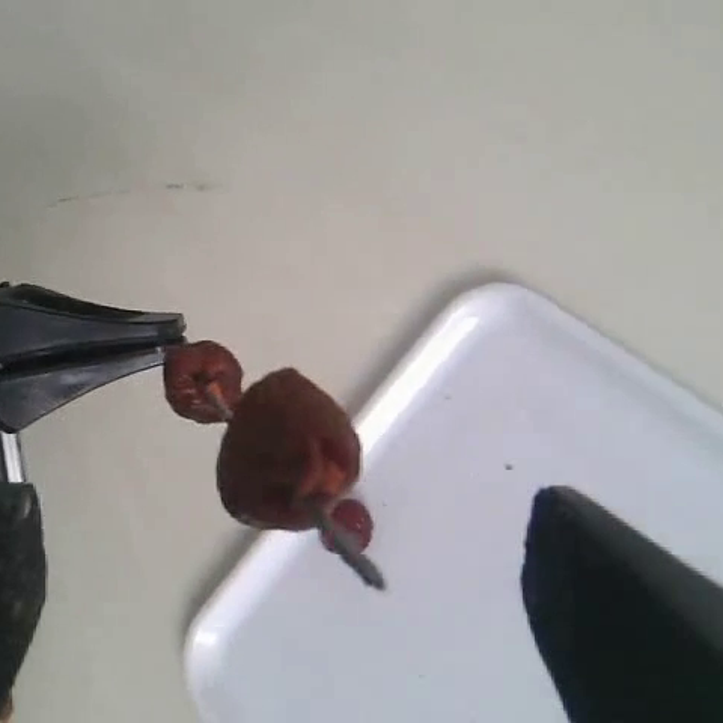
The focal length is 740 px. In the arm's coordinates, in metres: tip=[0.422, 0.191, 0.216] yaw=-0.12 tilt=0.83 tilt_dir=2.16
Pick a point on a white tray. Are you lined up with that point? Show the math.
White tray: at (512, 402)
Spot straight below the gripper: (603, 528)
Error right in the image ≈ -0.035 m
Error up in the image ≈ 0.055 m
Image right, in the arm's axes = (cos(yaw), sin(yaw)) = (cos(-0.12), sin(-0.12)) = (0.993, -0.120)
Image up, in the arm's axes = (-sin(yaw), cos(yaw)) = (0.120, 0.993)
Move = error right · image right + error up · image up = -0.035 · (0.993, -0.120) + 0.055 · (0.120, 0.993) = (-0.028, 0.059) m
New position = tip + move = (0.422, 0.191) + (-0.028, 0.059) = (0.394, 0.250) m
Distance to move = √((-0.028)² + 0.059²) = 0.065 m
Lined up (within 0.02 m)? 0.065 ≥ 0.02, so no
